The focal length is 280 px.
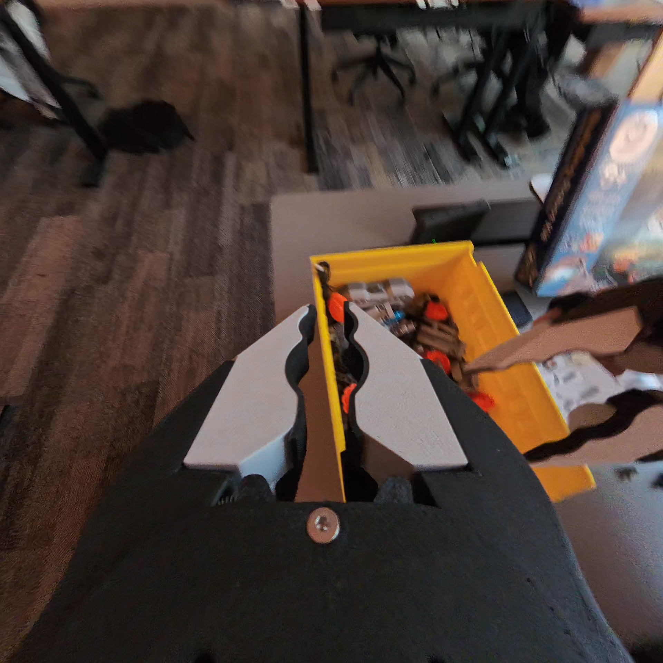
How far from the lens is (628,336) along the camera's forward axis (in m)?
0.169

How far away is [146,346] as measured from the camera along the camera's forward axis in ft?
3.808

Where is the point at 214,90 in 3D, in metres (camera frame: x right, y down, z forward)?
(-0.904, -1.859, 2.151)

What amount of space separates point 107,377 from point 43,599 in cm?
65.8

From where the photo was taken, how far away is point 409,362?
0.307 ft

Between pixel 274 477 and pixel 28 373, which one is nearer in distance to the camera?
pixel 274 477

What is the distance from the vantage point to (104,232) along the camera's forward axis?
4.754 ft

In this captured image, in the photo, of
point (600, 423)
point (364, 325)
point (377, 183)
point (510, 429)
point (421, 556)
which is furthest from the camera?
point (377, 183)

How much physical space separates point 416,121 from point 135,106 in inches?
73.46

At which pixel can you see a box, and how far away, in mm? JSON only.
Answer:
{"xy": [609, 201], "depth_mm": 346}

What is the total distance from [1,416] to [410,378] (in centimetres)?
156.1

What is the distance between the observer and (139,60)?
2.347 metres

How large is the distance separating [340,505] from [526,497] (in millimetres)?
39

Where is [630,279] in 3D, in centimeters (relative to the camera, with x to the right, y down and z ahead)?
(43.2, -7.5, 40.2)

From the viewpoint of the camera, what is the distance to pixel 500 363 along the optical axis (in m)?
0.199

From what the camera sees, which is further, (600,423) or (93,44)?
(93,44)

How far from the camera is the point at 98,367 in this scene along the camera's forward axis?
1.114m

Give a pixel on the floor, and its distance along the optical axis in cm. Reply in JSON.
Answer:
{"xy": [143, 269], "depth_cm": 134.5}

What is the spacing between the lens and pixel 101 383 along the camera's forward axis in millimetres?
1083
